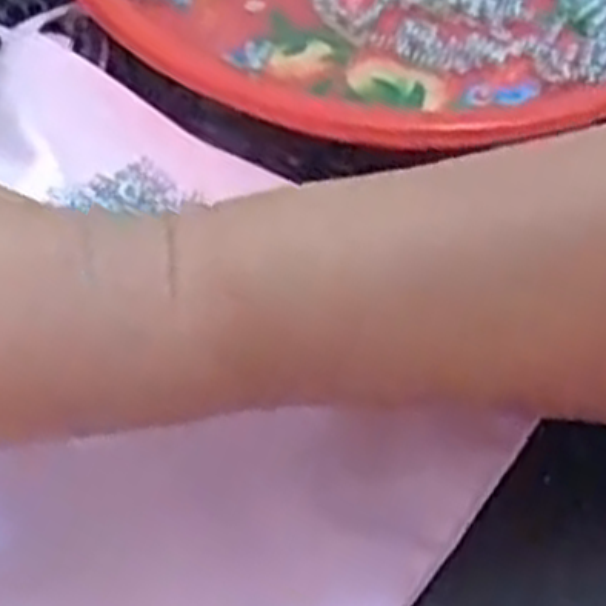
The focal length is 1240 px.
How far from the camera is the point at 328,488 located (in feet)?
0.972

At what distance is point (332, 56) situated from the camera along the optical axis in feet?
1.313

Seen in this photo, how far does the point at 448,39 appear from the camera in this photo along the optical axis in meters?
0.398

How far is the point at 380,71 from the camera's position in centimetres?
39.4

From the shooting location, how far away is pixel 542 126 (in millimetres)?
351

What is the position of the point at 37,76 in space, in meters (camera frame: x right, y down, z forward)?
(-0.082, -0.071, 0.393)

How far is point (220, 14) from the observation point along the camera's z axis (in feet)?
1.348

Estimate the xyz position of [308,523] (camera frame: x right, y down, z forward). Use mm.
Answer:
(2, 52, 294)

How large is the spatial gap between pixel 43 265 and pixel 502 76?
202 mm

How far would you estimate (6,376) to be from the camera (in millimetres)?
236

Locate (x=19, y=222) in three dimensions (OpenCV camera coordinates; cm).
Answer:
(-5.4, -1.5, 24.2)

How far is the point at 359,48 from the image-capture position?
1.315 ft

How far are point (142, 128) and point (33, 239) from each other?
0.148 metres

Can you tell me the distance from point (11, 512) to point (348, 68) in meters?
0.174

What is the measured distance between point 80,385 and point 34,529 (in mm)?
83

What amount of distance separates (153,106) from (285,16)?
0.190 ft

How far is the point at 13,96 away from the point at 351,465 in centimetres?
17.2

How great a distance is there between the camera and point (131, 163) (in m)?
0.374
